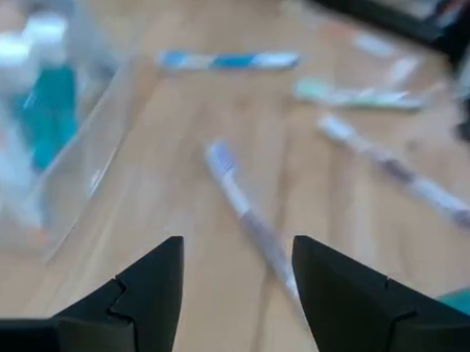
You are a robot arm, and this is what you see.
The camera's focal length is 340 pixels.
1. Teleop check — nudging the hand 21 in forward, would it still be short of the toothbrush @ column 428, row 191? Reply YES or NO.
NO
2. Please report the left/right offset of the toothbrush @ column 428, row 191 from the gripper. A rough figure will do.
0.21 m to the right or so.
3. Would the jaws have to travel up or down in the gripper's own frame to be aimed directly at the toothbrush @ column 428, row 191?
You'd move down.
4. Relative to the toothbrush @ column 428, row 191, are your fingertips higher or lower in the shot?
In the shot, the fingertips appear lower than the toothbrush @ column 428, row 191.
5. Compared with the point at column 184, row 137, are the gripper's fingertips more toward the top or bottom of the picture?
The gripper's fingertips are closer to the bottom edge than the point at column 184, row 137.
